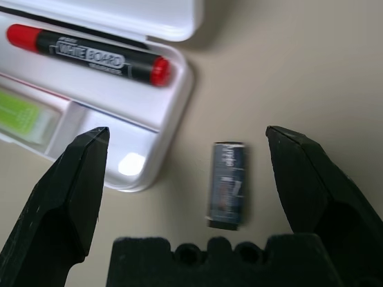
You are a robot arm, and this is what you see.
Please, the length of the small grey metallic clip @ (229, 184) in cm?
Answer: 4.5 cm.
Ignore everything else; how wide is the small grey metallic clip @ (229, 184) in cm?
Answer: 1.8 cm.
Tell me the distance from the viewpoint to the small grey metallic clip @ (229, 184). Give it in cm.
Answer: 13.4 cm.
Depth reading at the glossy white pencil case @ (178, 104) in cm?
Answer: 15.8 cm.
